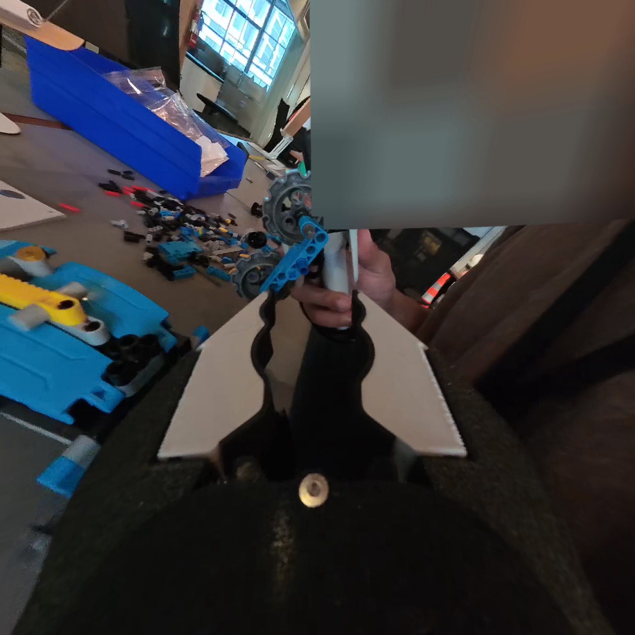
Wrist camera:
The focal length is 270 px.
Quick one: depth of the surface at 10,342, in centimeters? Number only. 9.5
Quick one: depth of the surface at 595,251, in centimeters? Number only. 18.3
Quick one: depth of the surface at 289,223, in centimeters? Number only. 14.9
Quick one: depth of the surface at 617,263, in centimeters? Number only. 16.8
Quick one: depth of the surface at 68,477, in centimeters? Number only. 9.4
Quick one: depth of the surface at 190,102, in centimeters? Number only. 389.0
